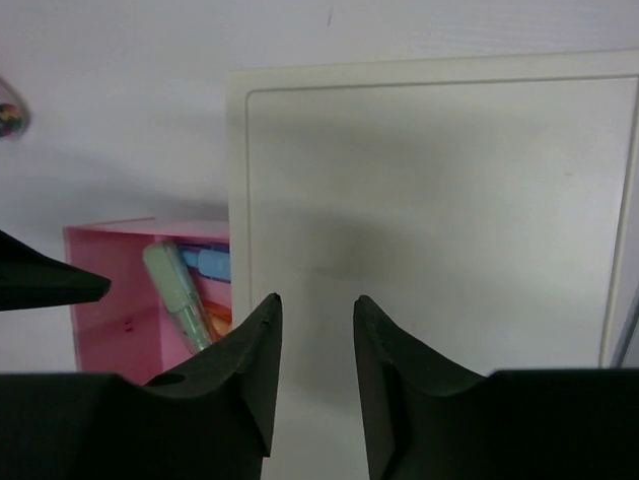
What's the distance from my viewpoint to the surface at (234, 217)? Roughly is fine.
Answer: 0.20 m
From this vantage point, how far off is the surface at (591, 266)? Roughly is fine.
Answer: 0.16 m
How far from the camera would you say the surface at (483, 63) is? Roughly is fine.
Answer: 0.16 m
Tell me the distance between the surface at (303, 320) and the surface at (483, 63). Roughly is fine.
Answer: 0.14 m
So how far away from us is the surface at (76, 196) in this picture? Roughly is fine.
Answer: 0.41 m
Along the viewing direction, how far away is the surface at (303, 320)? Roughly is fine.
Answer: 0.20 m
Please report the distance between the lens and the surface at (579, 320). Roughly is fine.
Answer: 0.16 m
